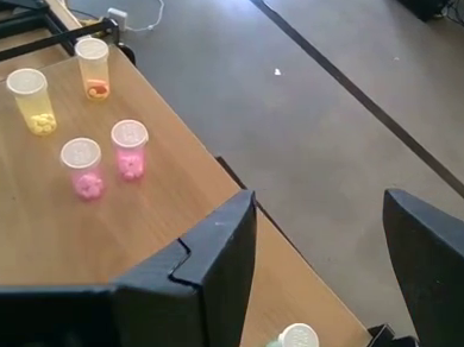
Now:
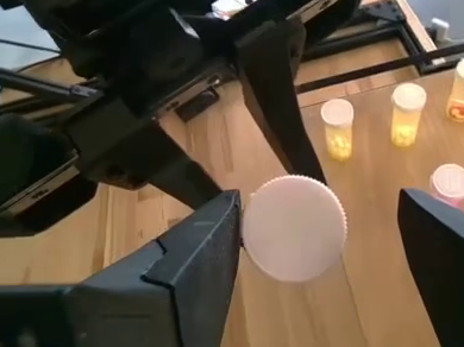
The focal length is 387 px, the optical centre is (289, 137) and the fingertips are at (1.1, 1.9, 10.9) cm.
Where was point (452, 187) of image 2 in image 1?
[82, 158]
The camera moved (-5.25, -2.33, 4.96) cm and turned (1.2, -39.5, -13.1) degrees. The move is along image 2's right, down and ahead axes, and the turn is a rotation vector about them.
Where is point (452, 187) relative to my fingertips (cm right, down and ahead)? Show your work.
Match in image 1: (82, 158)
Lens distortion: small
Without the rotation = (82, 158) rotated by (-1.2, 39.5, 13.1) degrees = (364, 151)
Disparity in x = 364 - 452 = -88 px
Pixels from centre = 364 - 289 = 75 px
Depth = (focal length × move right - pixels from centre × move ahead) / disparity = (387 × (-5.25) - 75 × 4.96) / (-88) = (-2031.75 - 372) / (-88) = -2403.75 / (-88) = 27.3 cm
Right of the camera = (x - centre x) × depth / focal length = (452 - 289) × 27.3 / 387 = 11.5 cm
Down from the camera = (y - centre y) × depth / focal length = (187 - 137) × 27.3 / 387 = 3.5 cm
From the fingertips = (right, down, depth) - fingertips = (11.5, 3.5, 27.3) - (1.1, 1.9, 10.9) = (10.4, 1.6, 16.4) cm
Would closing now pinch that exact spot? no
